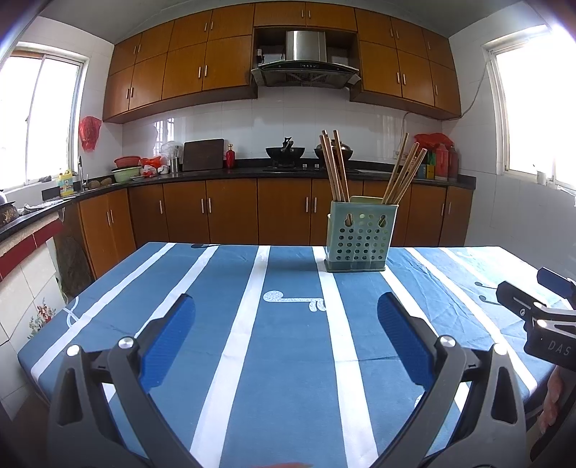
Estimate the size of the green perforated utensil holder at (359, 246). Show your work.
True span ≈ 15.9 cm
Opposite edges: (359, 271), (363, 196)
Apparent span = √((363 − 359)² + (271 − 196)²) = 75 px
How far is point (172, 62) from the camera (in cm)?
134.0
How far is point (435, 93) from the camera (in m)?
1.41
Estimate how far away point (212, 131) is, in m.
1.93
